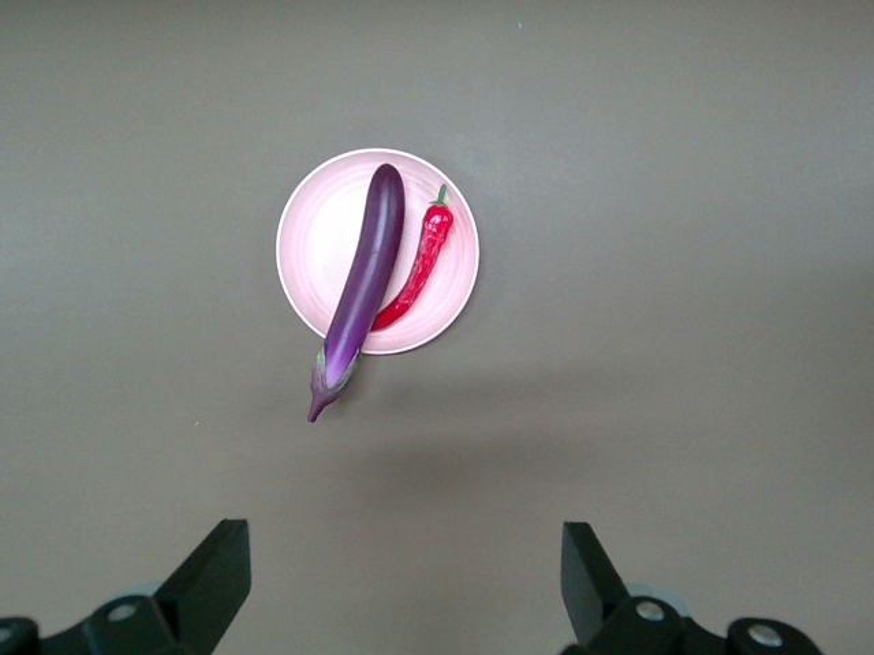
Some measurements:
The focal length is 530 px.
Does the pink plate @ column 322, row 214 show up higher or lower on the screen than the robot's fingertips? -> higher
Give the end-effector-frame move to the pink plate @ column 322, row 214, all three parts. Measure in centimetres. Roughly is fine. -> left: 11 cm / up: 15 cm / forward: 38 cm
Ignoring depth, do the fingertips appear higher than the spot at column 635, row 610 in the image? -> yes
